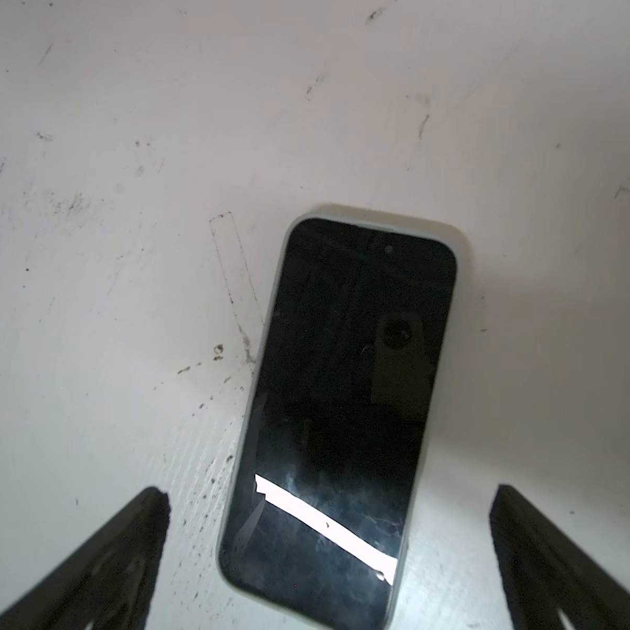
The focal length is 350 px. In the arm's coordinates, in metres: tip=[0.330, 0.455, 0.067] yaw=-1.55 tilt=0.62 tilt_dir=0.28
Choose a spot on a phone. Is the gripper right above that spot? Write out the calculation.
Phone: pixel (312, 536)
Spot straight below the gripper: (344, 457)
Gap right in the image ≈ -0.014 m
Gap up in the image ≈ -0.029 m
Image right, in the arm's axes = (cos(yaw), sin(yaw)) = (cos(-1.55), sin(-1.55)) = (0.021, -1.000)
Image up, in the arm's axes = (-sin(yaw), cos(yaw)) = (1.000, 0.021)
Move = gap right × image right + gap up × image up = -0.014 × (0.021, -1.000) + (-0.029) × (1.000, 0.021) = (-0.029, 0.013) m
Target = tip + move = (0.330, 0.455) + (-0.029, 0.013) = (0.301, 0.468) m
Length of the move = √((-0.029)² + 0.013²) = 0.032 m
Lined up (within 0.02 m)? 0.032 ≥ 0.02, so no
